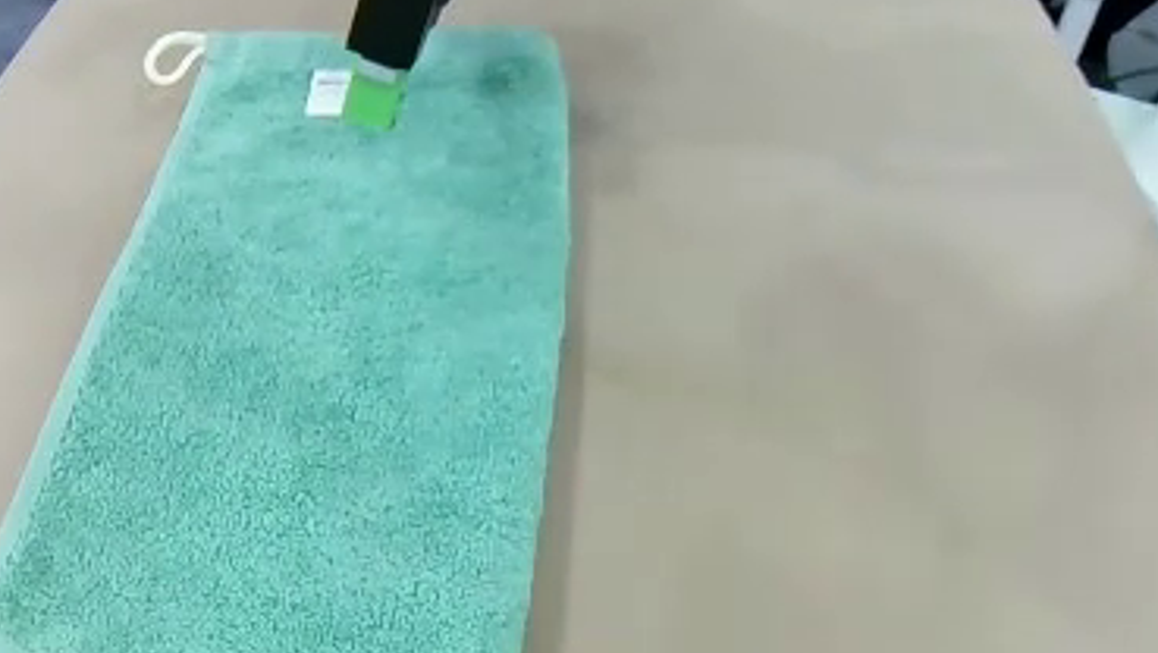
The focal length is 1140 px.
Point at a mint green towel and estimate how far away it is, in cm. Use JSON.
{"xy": [271, 532], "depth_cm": 36.0}
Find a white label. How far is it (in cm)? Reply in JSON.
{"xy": [327, 89], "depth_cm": 51.1}
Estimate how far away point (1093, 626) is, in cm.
35.7
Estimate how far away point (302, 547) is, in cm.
35.6
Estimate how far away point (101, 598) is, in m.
0.34
